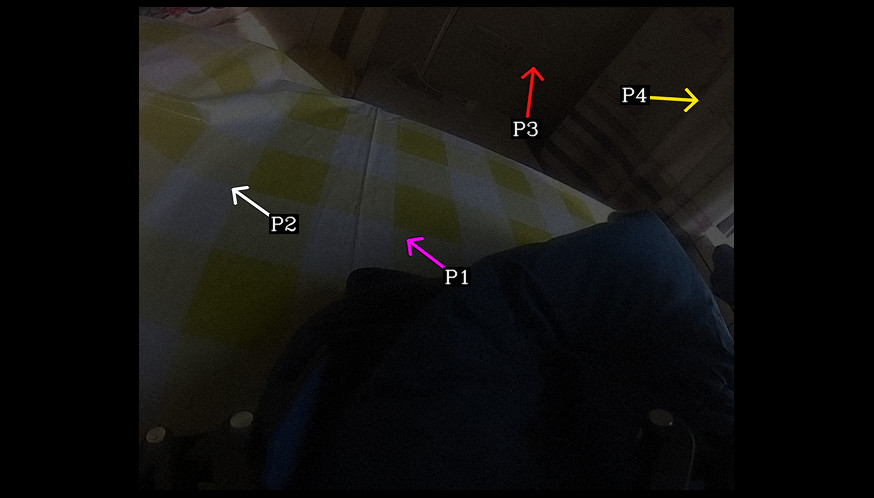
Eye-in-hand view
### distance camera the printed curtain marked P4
~22.7 inches

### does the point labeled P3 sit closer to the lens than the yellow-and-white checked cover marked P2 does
No

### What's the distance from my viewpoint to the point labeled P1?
~9.4 inches

